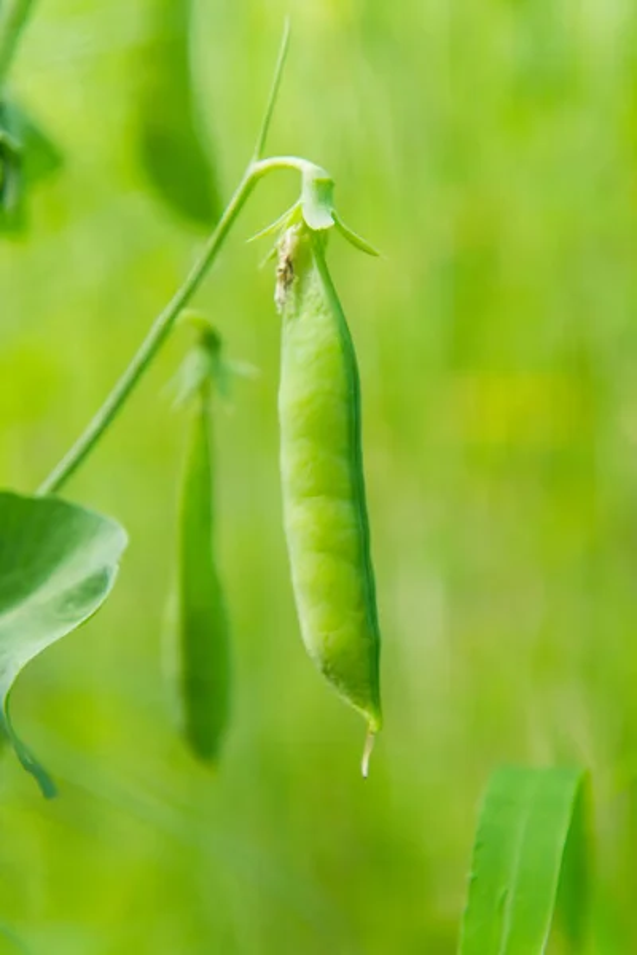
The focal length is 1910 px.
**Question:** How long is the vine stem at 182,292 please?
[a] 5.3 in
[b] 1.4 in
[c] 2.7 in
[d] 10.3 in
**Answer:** c

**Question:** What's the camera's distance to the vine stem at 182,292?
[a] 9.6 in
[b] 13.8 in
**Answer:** a

